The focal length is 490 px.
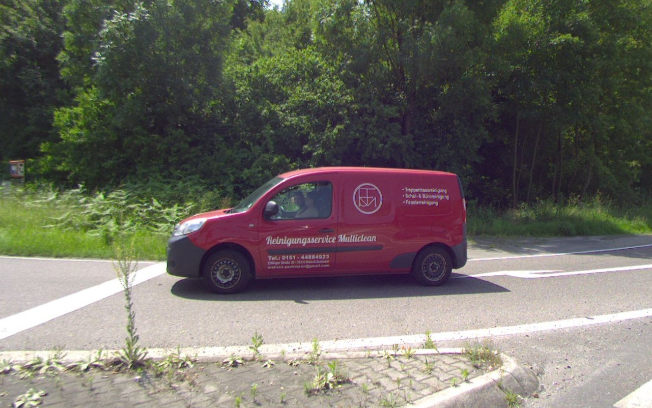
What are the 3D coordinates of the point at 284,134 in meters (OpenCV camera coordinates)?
(-1.32, -2.18, 16.08)

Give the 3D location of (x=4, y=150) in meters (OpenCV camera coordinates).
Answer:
(-13.89, -2.28, 22.29)

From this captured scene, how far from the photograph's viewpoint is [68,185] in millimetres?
18223

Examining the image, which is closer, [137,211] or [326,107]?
[137,211]

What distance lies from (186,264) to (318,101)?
9954 millimetres

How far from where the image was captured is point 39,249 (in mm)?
10302

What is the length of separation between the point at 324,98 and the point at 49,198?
28.9 ft

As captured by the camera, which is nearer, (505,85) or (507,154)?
(505,85)

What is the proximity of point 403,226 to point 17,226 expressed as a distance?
916 centimetres

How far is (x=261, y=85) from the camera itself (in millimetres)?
17856

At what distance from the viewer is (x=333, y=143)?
1540 cm

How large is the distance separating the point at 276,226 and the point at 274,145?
10140mm

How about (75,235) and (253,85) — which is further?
(253,85)

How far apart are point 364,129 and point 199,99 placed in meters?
5.57

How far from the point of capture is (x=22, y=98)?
23.6 m

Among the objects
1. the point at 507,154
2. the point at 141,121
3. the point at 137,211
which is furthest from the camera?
the point at 507,154

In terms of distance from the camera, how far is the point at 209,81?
54.9ft

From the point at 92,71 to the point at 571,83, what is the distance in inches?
754

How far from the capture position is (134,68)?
15.3 metres

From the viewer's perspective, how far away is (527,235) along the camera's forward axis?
14.5 m

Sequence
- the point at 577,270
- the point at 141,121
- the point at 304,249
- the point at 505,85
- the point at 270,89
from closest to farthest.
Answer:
the point at 304,249, the point at 577,270, the point at 141,121, the point at 270,89, the point at 505,85

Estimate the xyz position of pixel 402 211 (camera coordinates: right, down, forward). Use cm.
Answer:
(116, 10, 727)

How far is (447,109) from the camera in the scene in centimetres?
1661
